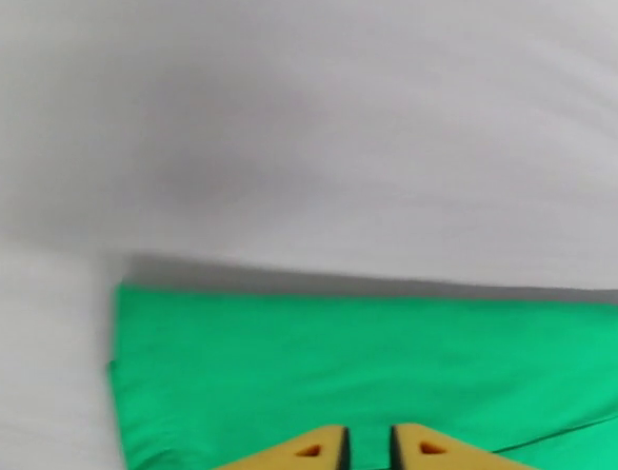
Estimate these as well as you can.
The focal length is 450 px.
**Question:** Which of these two is further from the camera: point (88, 282), point (424, 6)?
**Answer:** Point (424, 6)

**Question:** distance camera point (501, 150)
(in centimetres)
**Answer:** Roughly 18.3 cm

**Question:** Measure the straight-line distance from point (88, 282) to point (424, 6). (in centimetres)
**Answer:** Roughly 17.4 cm

